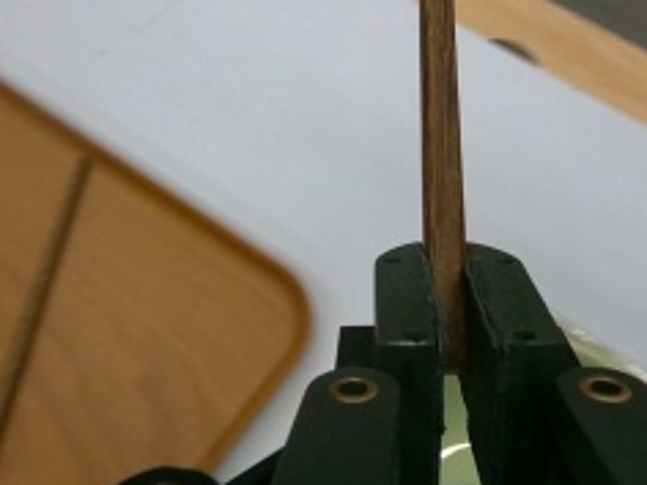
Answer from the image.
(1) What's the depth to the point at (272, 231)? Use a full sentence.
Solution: The camera is separated from the point at (272, 231) by 30.6cm.
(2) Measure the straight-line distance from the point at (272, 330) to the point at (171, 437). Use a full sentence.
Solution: A string stretched from the point at (272, 330) to the point at (171, 437) would measure 6.1cm.
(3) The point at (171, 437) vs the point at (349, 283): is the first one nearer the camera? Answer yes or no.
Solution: Yes.
